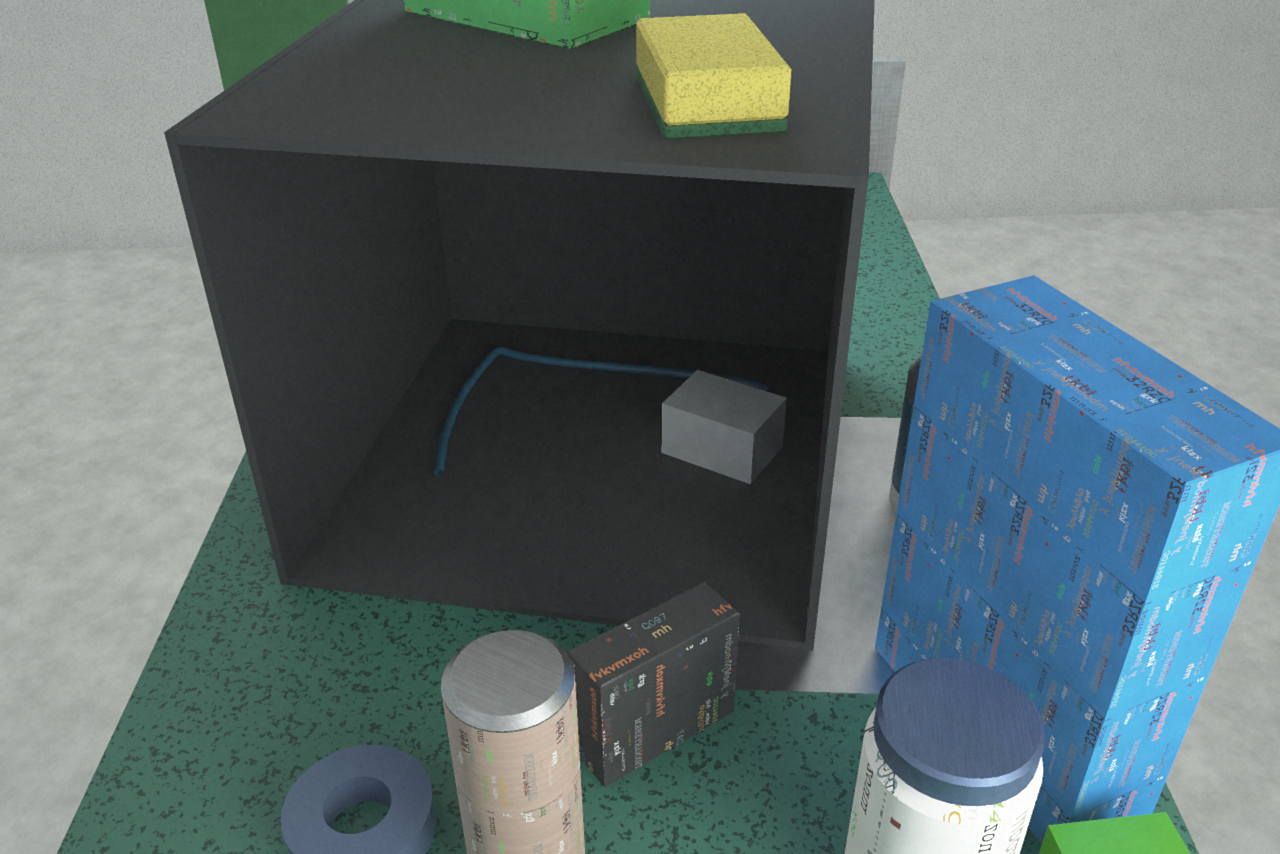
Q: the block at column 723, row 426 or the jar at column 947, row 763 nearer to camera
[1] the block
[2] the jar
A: 2
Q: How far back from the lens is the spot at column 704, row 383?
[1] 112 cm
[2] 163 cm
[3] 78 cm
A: 3
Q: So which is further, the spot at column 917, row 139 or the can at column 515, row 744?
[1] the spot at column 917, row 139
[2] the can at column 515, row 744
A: 1
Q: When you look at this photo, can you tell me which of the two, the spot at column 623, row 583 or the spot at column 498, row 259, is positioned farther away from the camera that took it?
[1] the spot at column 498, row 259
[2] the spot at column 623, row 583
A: 1
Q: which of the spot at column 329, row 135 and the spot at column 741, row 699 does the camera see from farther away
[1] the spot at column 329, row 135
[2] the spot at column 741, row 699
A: 2
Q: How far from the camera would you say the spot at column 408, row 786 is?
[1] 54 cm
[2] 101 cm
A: 1
